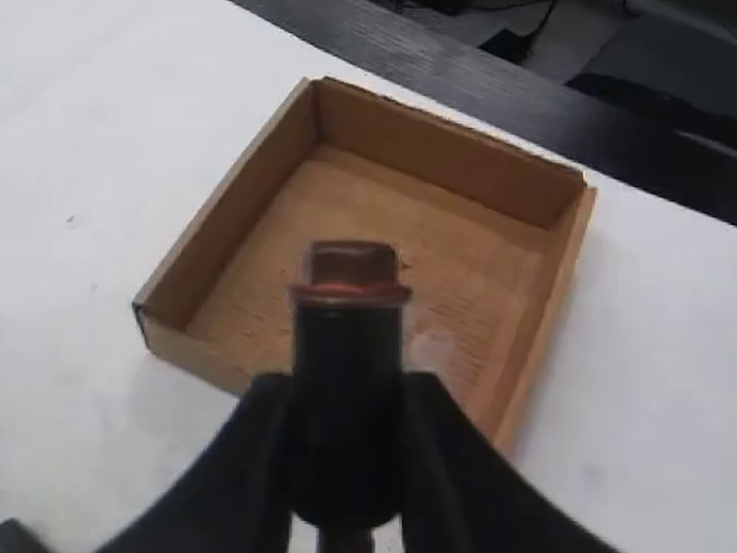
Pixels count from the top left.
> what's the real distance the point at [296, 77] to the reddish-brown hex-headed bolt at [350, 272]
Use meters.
0.338
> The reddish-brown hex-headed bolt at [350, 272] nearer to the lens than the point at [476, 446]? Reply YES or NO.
NO
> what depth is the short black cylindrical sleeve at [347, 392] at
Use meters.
0.110
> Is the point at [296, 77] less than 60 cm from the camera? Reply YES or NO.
YES
